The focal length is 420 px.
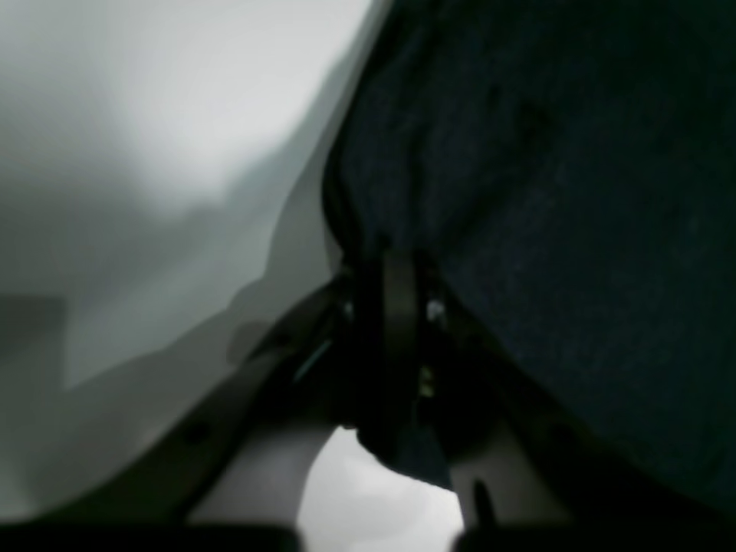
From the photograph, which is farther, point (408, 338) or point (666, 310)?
point (666, 310)

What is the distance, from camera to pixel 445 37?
12.2 centimetres

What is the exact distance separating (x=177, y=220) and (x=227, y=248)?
1.5 centimetres

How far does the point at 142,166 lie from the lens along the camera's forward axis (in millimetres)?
117

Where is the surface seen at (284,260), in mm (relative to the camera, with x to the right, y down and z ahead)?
(-25, -5, 124)

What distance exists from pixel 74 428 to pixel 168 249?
2.13 inches

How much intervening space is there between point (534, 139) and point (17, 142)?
0.15m

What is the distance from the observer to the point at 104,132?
116 mm

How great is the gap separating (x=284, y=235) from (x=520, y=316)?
79 mm

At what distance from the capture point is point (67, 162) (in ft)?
0.38

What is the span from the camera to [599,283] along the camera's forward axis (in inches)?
5.48

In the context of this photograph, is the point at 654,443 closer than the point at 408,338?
No

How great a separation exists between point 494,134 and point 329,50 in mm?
56

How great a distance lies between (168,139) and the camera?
0.388 feet

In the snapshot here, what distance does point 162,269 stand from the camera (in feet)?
0.39

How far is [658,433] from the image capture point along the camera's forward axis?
0.482ft

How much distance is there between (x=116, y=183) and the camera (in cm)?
11.6

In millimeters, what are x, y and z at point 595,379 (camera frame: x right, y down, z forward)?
(79, 36, 141)

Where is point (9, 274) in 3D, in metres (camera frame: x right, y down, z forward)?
(-0.094, 0.000, 0.112)

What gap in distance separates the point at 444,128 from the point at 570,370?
0.09 m
